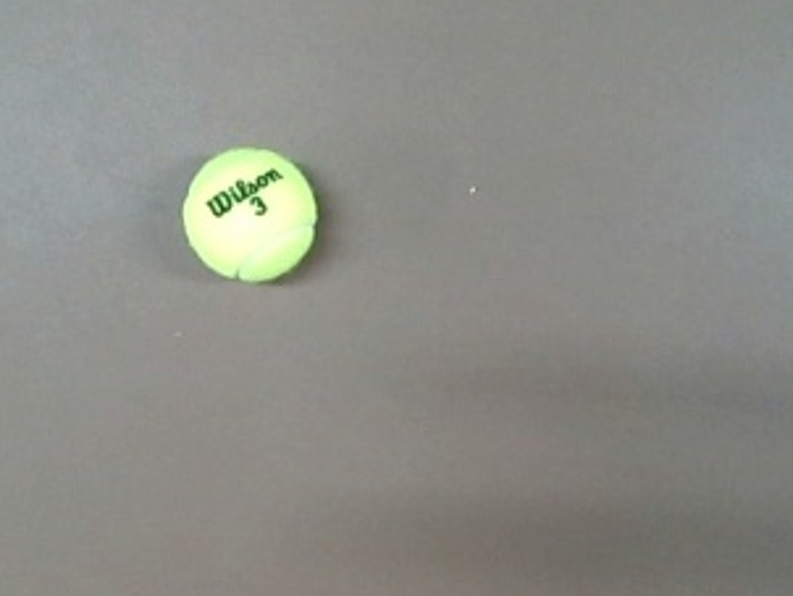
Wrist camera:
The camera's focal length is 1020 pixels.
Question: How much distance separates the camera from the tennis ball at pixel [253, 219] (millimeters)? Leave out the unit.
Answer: 511

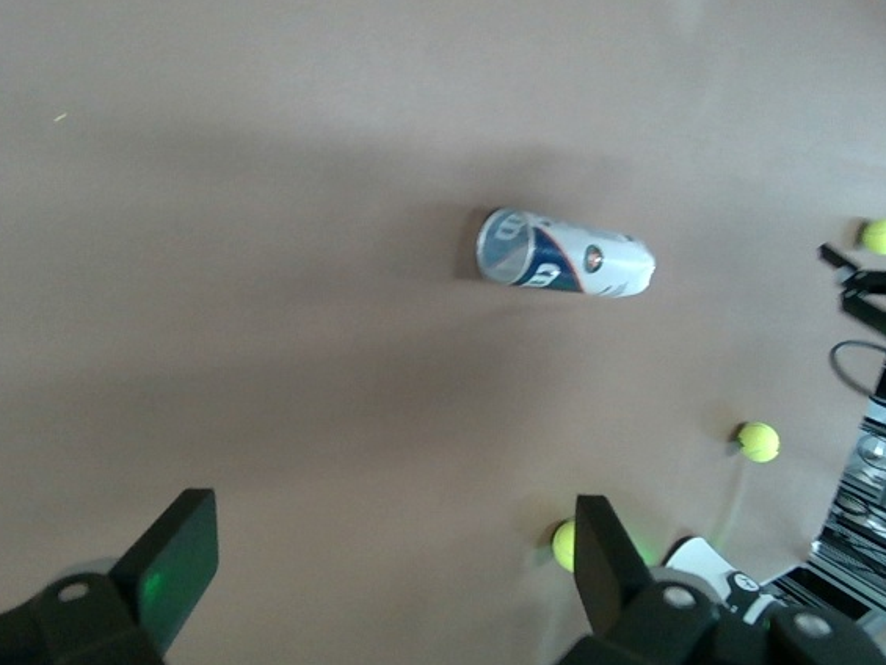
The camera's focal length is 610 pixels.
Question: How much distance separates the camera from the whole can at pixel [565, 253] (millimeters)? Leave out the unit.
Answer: 597

